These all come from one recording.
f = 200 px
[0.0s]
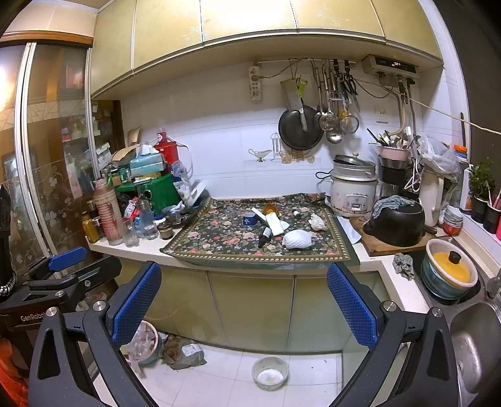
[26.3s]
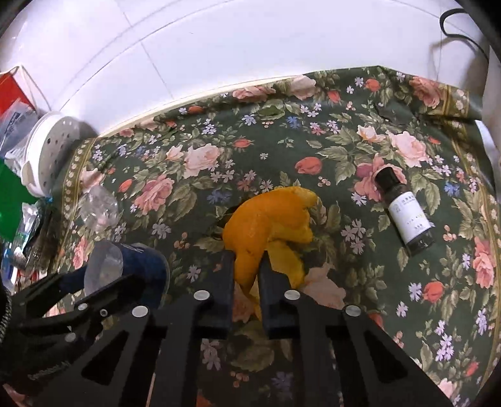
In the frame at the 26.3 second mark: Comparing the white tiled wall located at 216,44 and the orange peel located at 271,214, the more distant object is the white tiled wall.
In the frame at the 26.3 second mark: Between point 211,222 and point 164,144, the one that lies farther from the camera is point 164,144.
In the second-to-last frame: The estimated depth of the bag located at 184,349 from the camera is 90.0cm.
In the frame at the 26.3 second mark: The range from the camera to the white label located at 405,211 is 11.7cm.
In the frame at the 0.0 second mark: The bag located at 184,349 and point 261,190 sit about 109.3cm from each other.
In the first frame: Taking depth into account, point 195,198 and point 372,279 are 93.0cm apart.
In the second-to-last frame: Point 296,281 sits 66.2cm from the camera.
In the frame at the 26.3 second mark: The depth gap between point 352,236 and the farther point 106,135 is 18.5cm.
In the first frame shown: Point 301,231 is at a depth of 71.1cm.
